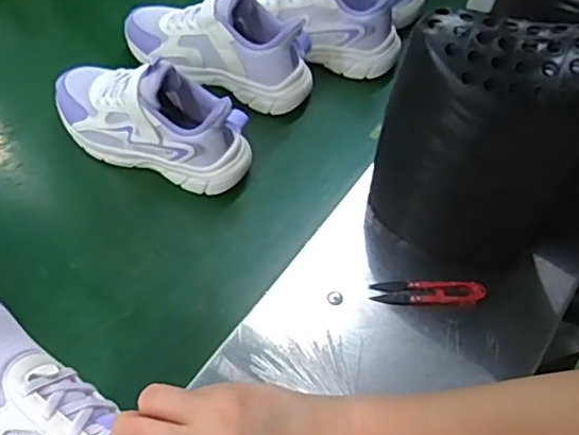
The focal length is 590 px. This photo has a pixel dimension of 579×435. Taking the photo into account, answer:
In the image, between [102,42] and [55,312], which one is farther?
[102,42]

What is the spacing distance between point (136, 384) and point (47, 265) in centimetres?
16.1

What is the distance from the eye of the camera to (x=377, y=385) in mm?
485

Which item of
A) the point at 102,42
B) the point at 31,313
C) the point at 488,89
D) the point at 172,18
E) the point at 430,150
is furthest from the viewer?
the point at 102,42

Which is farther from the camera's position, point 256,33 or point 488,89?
point 256,33

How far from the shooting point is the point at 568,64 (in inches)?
16.52

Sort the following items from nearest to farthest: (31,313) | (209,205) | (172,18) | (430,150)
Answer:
1. (430,150)
2. (31,313)
3. (209,205)
4. (172,18)

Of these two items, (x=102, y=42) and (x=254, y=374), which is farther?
(x=102, y=42)

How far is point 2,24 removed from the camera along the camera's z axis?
32.09 inches

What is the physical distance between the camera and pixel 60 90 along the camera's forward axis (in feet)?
2.148

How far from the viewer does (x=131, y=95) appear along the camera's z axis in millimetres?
574

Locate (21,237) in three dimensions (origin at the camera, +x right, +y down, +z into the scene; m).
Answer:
(-0.271, 0.023, 0.601)

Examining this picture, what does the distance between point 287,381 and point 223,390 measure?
7.50 inches

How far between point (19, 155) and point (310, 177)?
323mm

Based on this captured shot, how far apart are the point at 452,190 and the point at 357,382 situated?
17.9 cm

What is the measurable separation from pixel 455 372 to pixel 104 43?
1.881 ft

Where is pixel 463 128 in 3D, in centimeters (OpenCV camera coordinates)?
(13.3, -6.6, 45.6)

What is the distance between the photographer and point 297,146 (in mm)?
670

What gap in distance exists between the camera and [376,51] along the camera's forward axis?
70.4cm

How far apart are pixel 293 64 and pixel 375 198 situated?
7.26 inches

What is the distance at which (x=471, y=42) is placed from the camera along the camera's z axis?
1.468 ft

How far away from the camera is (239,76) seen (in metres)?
0.676

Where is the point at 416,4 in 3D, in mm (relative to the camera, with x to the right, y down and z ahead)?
(161, -263, 767)
